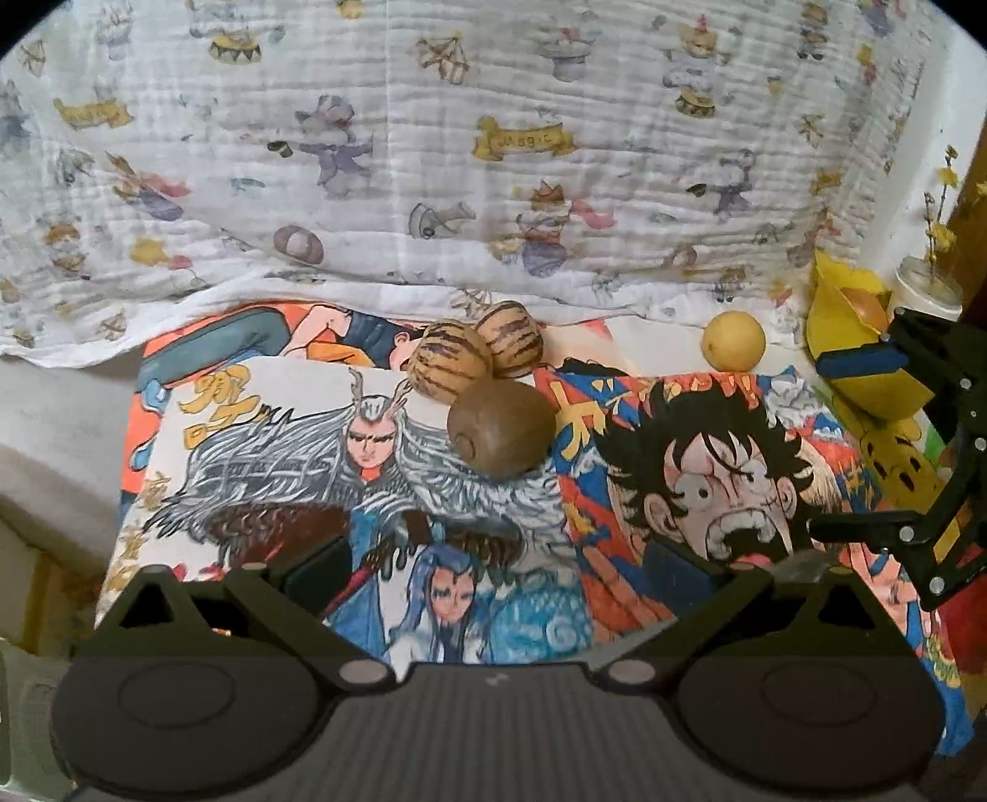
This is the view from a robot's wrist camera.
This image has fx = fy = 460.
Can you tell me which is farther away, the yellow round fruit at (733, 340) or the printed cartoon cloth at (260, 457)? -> The yellow round fruit, I'd say.
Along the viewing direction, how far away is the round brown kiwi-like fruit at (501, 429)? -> I'd say 24.2 cm.
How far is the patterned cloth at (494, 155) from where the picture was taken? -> Close to 26.4 cm.
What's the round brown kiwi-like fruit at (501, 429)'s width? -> Looks like 6.2 cm.
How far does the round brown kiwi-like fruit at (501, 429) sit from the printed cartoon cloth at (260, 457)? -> About 14.1 cm, straight-line.
